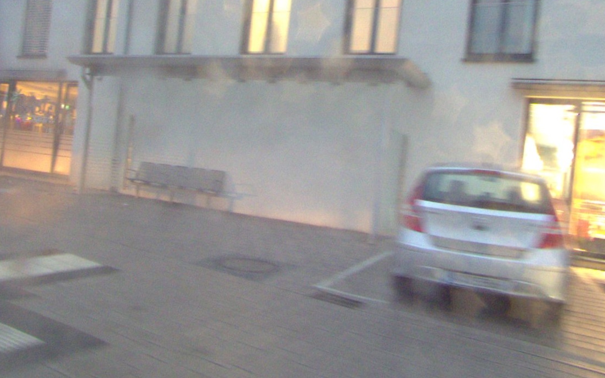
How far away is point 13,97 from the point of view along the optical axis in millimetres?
15581

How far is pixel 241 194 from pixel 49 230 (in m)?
5.36

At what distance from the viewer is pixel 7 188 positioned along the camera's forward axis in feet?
37.2

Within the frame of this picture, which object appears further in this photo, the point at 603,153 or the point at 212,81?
the point at 212,81

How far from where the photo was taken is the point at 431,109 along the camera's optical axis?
1037 centimetres

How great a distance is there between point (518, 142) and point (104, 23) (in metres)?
10.6

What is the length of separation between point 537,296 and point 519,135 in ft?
17.3

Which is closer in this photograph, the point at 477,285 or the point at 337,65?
the point at 477,285

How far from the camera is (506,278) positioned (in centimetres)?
517

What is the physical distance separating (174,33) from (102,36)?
2429mm

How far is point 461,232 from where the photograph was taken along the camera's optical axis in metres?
5.36

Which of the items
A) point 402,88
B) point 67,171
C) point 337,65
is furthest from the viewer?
point 67,171

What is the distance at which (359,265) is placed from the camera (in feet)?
23.7

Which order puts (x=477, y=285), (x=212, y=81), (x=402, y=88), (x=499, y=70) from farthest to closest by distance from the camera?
(x=212, y=81) > (x=402, y=88) > (x=499, y=70) > (x=477, y=285)

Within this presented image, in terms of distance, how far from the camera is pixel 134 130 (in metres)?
13.4

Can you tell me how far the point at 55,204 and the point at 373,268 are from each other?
20.2 feet

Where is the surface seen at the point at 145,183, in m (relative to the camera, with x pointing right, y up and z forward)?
(-3.88, 0.12, 13.17)

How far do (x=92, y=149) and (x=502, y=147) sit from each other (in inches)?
394

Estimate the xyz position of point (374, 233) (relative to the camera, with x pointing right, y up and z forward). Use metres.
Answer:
(1.41, -0.85, 10.85)

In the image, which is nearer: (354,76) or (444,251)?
(444,251)

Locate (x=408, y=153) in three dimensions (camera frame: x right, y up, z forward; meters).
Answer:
(2.04, 0.68, 10.55)

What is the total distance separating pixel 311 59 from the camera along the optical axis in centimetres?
927

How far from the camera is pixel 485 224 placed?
5300 mm
